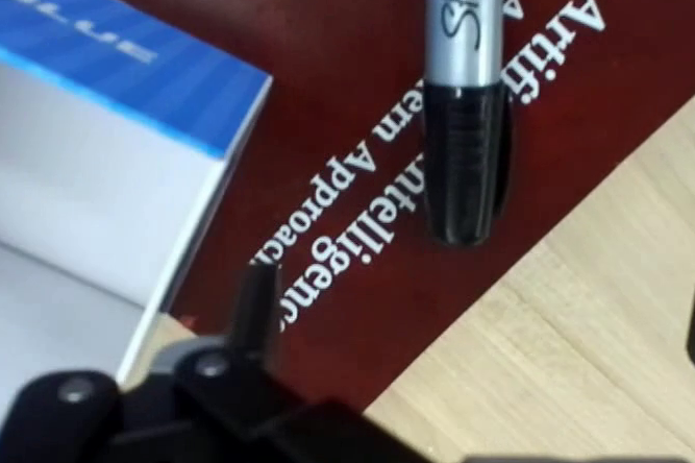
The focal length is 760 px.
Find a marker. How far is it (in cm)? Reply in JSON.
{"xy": [453, 142], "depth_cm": 21.4}
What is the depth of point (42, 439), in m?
0.097
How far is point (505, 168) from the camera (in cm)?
22.5
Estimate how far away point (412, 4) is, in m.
0.222
